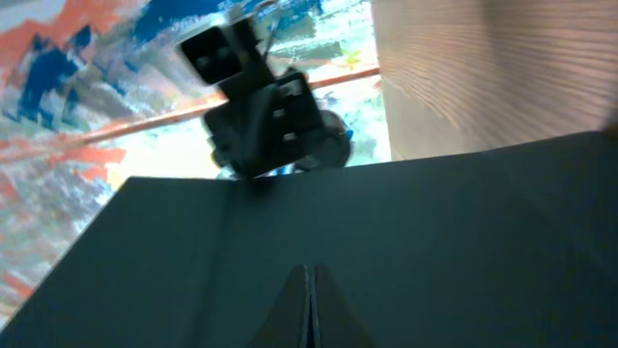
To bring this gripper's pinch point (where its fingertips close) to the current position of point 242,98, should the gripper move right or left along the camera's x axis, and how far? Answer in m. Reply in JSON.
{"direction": "left", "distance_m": 0.052}

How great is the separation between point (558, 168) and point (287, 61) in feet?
3.407

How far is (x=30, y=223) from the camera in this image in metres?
1.494

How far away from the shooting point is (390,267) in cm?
17.1

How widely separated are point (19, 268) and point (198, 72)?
2.074 metres

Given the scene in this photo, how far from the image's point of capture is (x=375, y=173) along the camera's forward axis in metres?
0.226

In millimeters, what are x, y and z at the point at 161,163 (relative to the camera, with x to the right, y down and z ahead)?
(-611, -37, 1320)

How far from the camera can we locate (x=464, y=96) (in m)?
0.409

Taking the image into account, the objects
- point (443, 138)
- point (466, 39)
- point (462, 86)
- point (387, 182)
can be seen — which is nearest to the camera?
point (387, 182)

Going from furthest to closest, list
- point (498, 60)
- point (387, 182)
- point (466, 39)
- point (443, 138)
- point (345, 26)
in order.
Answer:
point (345, 26)
point (443, 138)
point (466, 39)
point (498, 60)
point (387, 182)

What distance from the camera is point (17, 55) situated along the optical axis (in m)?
1.131

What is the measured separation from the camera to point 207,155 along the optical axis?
51.07 inches

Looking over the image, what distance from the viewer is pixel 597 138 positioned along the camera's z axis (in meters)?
0.218

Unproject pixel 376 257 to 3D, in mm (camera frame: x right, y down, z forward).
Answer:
(39, 48, 177)

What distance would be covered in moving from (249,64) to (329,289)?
0.700ft

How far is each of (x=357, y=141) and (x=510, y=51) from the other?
0.980 m

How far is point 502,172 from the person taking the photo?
21.0 centimetres

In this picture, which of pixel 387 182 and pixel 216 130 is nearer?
pixel 387 182

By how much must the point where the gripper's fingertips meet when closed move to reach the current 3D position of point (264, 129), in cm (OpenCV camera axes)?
(-3.0, -6.6, 13.0)

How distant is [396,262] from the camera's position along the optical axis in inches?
6.81

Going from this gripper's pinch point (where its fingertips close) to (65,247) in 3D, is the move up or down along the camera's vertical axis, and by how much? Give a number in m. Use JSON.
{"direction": "down", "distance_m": 0.344}

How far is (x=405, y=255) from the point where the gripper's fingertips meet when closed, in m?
0.099

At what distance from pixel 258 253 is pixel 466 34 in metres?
0.356

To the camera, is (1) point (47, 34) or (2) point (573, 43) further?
(1) point (47, 34)

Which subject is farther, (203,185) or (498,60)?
(498,60)

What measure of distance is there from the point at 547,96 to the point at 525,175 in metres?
0.102

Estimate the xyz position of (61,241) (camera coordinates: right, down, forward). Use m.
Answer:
(-1.215, 0.340, 1.539)
